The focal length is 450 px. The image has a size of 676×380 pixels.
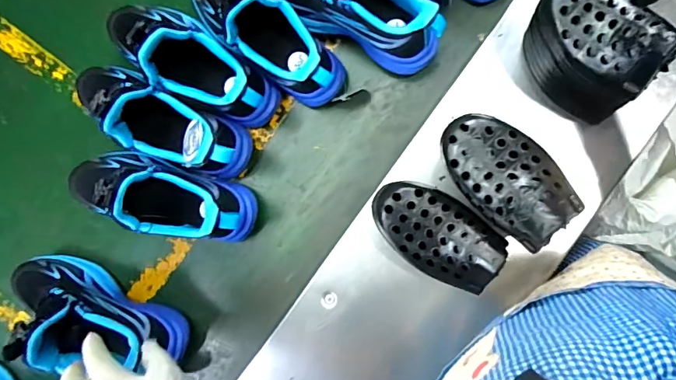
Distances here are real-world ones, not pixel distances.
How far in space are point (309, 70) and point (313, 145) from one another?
12.7 cm

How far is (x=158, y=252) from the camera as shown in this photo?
66.0 cm

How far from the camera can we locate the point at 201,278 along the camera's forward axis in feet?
2.101

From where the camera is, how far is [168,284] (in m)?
0.651

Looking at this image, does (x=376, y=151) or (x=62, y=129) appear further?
(x=62, y=129)

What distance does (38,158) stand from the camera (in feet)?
2.269

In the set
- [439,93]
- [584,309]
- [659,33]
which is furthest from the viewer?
[439,93]

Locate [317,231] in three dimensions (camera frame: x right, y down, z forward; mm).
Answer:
(-23, 55, 607)

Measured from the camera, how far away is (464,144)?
419 mm

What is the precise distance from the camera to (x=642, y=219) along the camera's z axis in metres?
0.709

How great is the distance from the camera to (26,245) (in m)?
0.687

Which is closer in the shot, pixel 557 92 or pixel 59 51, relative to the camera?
pixel 557 92

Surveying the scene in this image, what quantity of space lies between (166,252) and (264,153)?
194mm

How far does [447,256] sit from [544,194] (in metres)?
0.121

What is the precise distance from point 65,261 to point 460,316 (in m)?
0.537

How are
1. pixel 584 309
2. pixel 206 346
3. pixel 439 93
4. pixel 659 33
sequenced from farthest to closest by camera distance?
1. pixel 206 346
2. pixel 439 93
3. pixel 659 33
4. pixel 584 309

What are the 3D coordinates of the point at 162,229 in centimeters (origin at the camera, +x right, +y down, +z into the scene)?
(-20.0, 4.6, 55.6)

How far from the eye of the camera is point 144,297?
25.68 inches

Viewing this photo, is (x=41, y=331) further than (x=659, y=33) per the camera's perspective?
Yes

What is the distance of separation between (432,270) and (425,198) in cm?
8.1

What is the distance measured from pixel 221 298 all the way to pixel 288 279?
101 millimetres

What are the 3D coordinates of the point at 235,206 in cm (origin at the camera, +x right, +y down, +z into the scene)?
(-12.4, 2.1, 58.6)

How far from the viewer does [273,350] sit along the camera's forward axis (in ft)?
1.950
